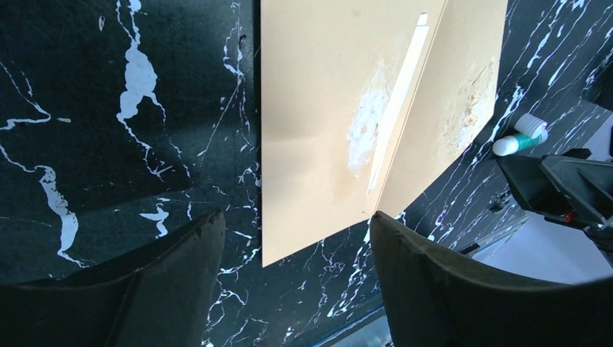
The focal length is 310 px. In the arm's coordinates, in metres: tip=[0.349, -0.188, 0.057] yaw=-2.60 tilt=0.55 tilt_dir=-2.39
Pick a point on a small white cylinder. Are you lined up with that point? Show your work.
Small white cylinder: pixel (530, 126)
Going straight down, the gripper lands at: (262, 169)
Offset right in the image ≈ 0.293 m
Offset up in the image ≈ -0.068 m (as if seen from straight overhead; perspective puts the point's pixel above the landing spot)
Image right, in the arm's axes = (cos(yaw), sin(yaw)) = (cos(-2.60), sin(-2.60)) = (-0.857, -0.516)
Image up, in the arm's axes = (-sin(yaw), cos(yaw)) = (0.516, -0.857)
Move = offset right * image right + offset up * image up = 0.293 * (-0.857, -0.516) + (-0.068) * (0.516, -0.857) = (-0.286, -0.093) m
Target = tip + move = (0.349, -0.188) + (-0.286, -0.093) = (0.063, -0.281) m
Length of the move = sqrt((-0.286)^2 + (-0.093)^2) = 0.301 m
Lined up (within 0.02 m)? 0.301 >= 0.02, so no
